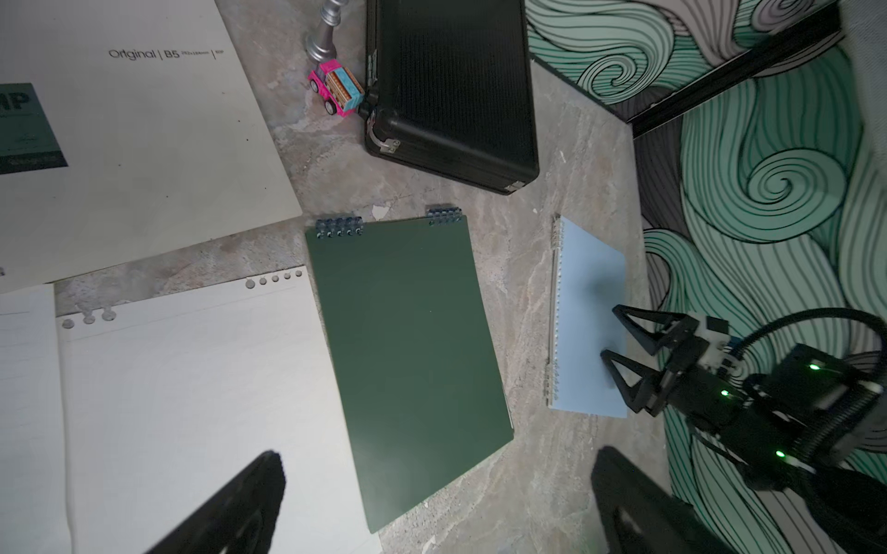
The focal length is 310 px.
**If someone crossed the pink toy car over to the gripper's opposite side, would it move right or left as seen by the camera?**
Right

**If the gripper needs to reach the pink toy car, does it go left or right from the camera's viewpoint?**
Left

